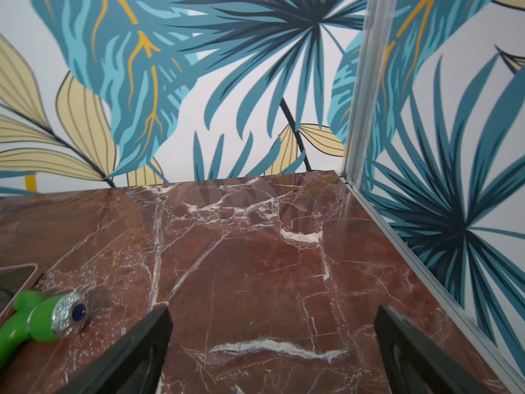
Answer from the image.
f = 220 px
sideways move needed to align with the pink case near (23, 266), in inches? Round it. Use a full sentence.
The lateral move that lines the hand up with the pink case near (23, 266) is 13 inches left.
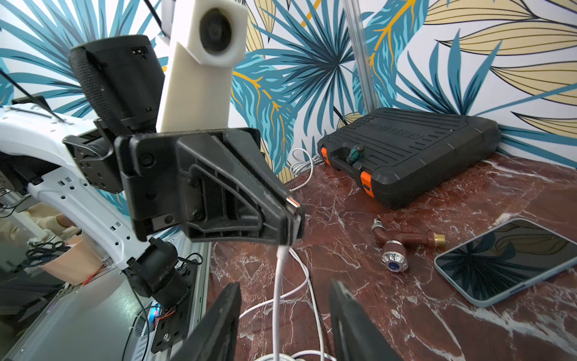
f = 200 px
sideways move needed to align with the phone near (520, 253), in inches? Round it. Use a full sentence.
The lateral move that lines the hand up with the phone near (520, 253) is 13 inches right.
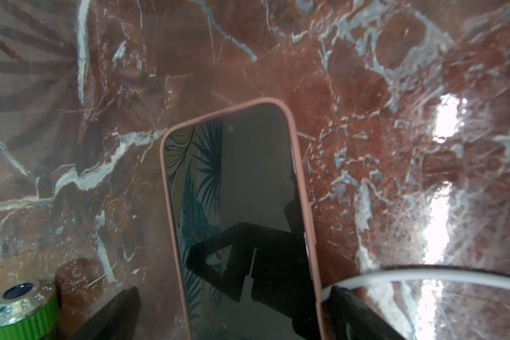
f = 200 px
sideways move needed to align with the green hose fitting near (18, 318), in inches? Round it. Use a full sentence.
The lateral move that lines the hand up with the green hose fitting near (18, 318) is 6 inches left.
